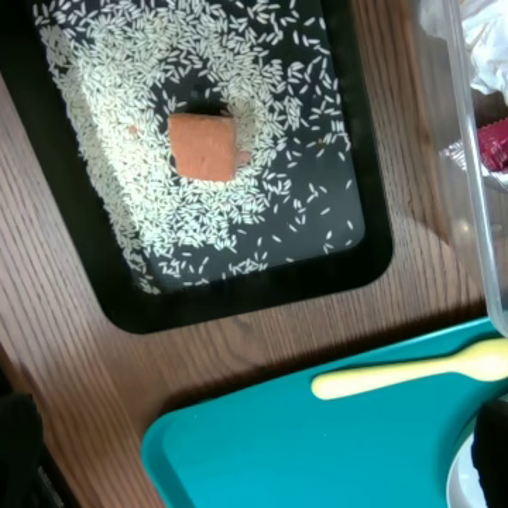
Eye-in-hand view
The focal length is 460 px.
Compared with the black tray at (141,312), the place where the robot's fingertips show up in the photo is lower.
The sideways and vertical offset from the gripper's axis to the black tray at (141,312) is 8.0 cm left and 10.2 cm down.
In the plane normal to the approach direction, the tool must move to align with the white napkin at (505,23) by 12.1 cm right and 7.6 cm up.
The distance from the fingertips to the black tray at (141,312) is 23.4 cm.
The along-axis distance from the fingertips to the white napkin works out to 17.8 cm.
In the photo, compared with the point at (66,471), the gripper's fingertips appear higher.
